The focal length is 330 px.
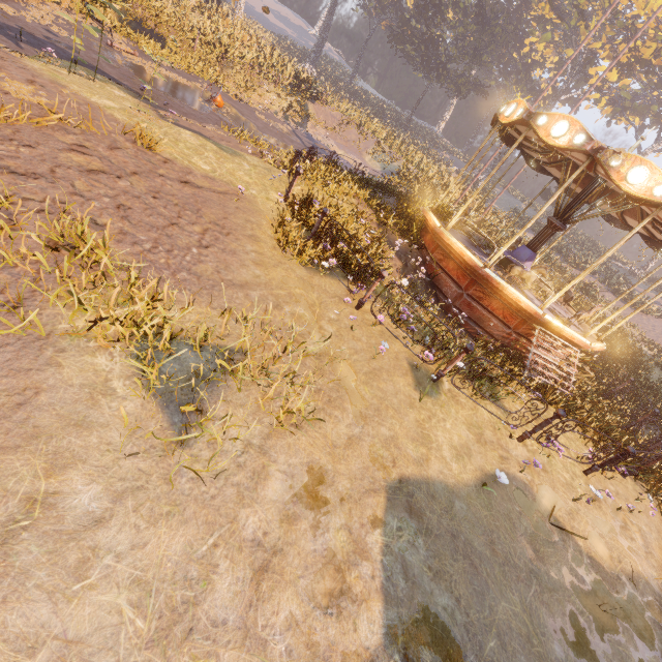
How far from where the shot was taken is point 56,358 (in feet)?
9.50

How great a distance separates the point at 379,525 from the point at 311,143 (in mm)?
21307

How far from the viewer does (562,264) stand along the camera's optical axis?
89.7 ft

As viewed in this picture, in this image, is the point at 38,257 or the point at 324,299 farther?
the point at 324,299

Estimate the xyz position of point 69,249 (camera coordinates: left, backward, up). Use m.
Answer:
(2.99, -3.79, 0.93)

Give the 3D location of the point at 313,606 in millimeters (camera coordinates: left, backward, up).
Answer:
(137, -2666, -2220)

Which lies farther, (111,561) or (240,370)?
(240,370)

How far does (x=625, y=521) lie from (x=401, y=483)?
556cm

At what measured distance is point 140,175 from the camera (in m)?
5.77

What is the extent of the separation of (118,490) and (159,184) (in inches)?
209

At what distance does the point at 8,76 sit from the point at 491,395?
10754mm

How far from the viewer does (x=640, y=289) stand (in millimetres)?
36375

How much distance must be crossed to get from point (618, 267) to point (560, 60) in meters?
31.9

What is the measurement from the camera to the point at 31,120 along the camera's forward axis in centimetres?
515

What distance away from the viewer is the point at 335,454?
3.84 metres

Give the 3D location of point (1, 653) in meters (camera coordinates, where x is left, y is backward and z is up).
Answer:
(1.75, -1.75, -1.71)

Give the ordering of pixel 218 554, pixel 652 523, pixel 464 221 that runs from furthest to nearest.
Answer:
pixel 464 221 > pixel 652 523 > pixel 218 554

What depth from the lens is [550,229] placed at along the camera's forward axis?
1143cm

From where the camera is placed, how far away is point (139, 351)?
3283mm

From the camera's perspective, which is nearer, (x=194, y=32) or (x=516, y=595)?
(x=516, y=595)

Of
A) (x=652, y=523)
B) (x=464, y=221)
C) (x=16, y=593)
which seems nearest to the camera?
(x=16, y=593)

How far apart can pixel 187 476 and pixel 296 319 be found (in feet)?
9.68

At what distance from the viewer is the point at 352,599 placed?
2.86 metres
